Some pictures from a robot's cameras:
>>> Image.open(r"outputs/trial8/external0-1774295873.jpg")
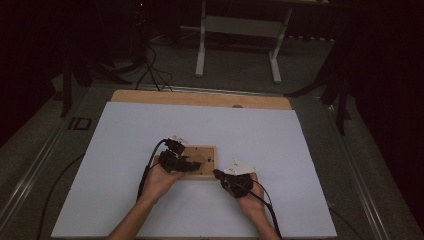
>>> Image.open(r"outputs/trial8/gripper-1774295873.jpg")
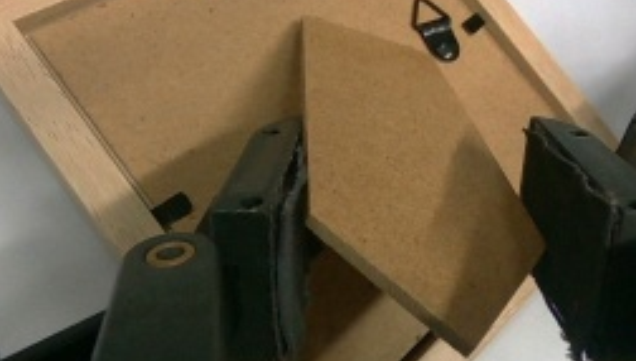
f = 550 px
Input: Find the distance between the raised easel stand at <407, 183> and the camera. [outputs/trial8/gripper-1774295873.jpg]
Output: 8.4 cm or so.
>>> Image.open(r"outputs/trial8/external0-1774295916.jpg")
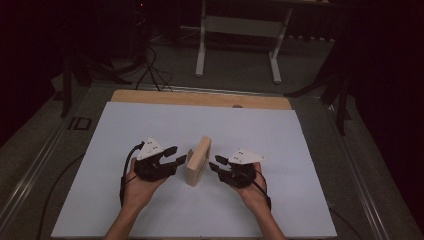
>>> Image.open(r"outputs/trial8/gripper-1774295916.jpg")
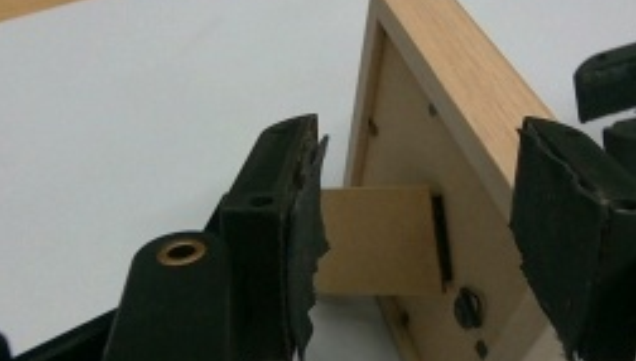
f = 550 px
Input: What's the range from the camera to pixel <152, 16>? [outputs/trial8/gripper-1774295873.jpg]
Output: Estimated at 12.3 cm.
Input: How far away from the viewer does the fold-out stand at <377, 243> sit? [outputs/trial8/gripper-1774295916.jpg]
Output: 18.2 cm from the camera.
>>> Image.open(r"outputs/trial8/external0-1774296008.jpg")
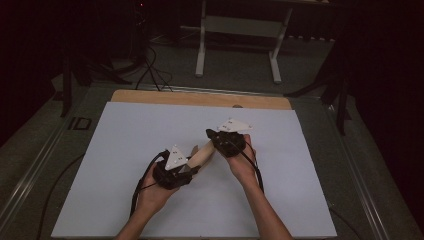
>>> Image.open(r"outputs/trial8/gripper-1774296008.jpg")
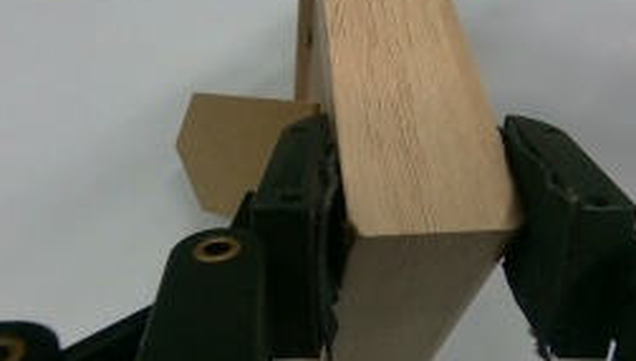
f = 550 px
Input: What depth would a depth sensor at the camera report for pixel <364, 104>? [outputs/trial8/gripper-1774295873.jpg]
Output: 9.8 cm or so.
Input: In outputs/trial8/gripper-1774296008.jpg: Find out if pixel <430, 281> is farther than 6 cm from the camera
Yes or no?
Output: yes
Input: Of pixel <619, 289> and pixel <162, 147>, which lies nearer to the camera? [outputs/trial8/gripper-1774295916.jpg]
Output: It's pixel <619, 289>.
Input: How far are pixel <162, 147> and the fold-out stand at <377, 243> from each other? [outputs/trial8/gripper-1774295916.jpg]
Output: Straight line: 15.1 cm.
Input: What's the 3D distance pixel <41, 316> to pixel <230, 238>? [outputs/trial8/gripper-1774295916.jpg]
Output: approx 18.5 cm
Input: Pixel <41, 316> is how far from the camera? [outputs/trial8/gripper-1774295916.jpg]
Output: 22.6 cm, roughly.
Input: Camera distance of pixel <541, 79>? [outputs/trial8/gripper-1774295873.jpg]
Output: It's 14.5 cm away.
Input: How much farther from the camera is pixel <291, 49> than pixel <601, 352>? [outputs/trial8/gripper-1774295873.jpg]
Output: 5.9 cm.
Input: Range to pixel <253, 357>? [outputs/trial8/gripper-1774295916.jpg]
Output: It's 8.0 cm away.
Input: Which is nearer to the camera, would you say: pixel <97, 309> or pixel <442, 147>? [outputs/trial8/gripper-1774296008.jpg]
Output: I'd say pixel <442, 147>.
